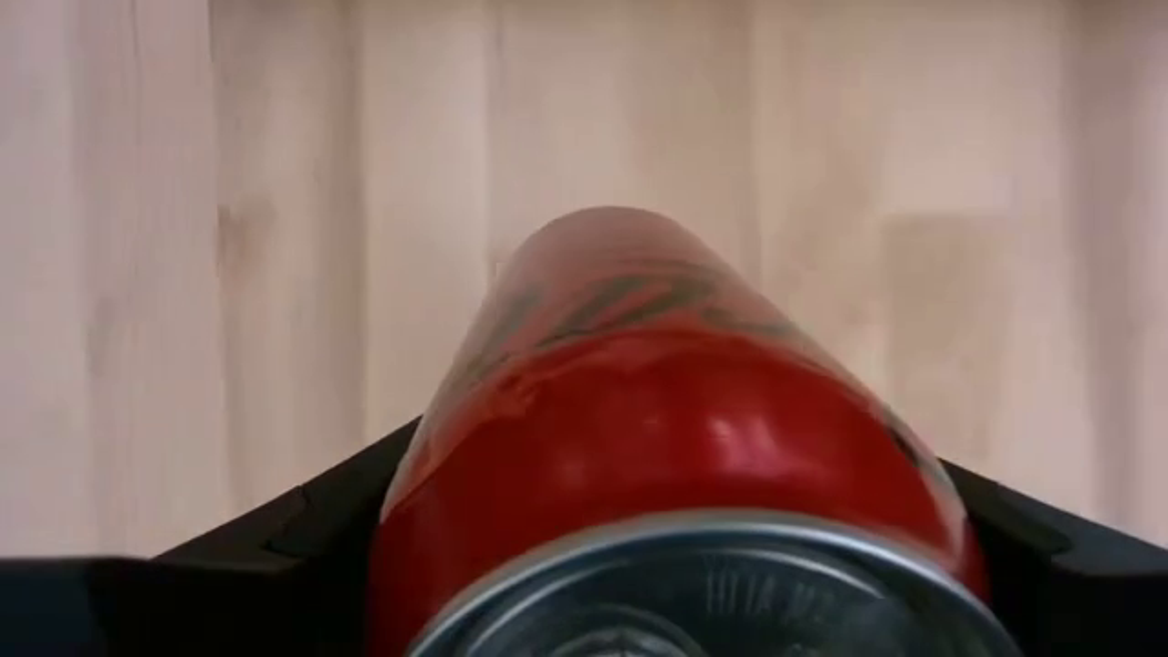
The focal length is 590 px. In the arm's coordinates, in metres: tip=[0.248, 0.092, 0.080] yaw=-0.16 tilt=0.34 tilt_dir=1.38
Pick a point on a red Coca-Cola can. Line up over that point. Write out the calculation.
Red Coca-Cola can: at (667, 499)
Going straight down, the gripper lands at: (637, 433)
Error right in the image ≈ -0.003 m
Error up in the image ≈ 0.005 m (measured parallel to the ground, though from here the point appears below the landing spot)
Image right, in the arm's axes = (cos(yaw), sin(yaw)) = (cos(-0.16), sin(-0.16)) = (0.987, -0.159)
Image up, in the arm's axes = (-sin(yaw), cos(yaw)) = (0.159, 0.987)
Move = error right * image right + error up * image up = -0.003 * (0.987, -0.159) + 0.005 * (0.159, 0.987) = (-0.002, 0.005) m
Target = tip + move = (0.248, 0.092) + (-0.002, 0.005) = (0.246, 0.097) m
Length of the move = sqrt((-0.002)^2 + 0.005^2) = 0.005 m
Lined up before moving (within 0.02 m)? 0.005 < 0.02, so yes
